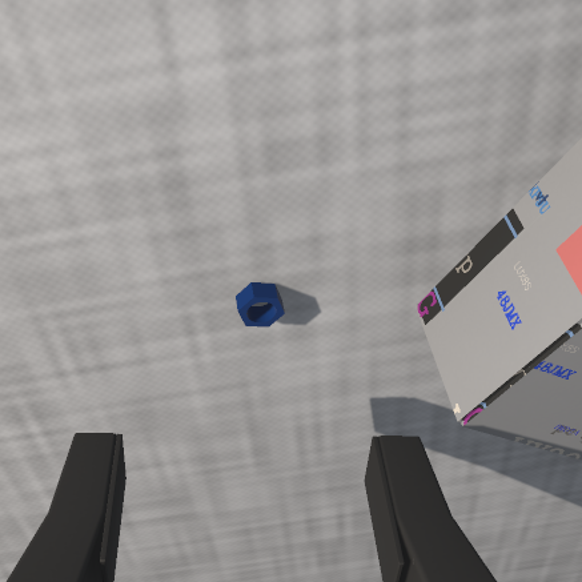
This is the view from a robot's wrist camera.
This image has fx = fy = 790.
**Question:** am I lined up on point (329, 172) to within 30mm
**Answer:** no

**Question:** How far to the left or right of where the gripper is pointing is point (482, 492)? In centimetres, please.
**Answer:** From here, 8.2cm to the right.

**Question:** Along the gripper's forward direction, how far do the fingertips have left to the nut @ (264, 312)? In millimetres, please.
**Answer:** Estimated 39mm.

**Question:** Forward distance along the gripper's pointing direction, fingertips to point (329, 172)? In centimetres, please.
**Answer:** Approx. 3.6cm.

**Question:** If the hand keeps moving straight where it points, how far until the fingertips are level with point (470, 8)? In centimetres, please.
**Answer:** Close to 3.3cm.

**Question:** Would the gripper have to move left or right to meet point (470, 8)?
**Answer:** Going by the photo, right.

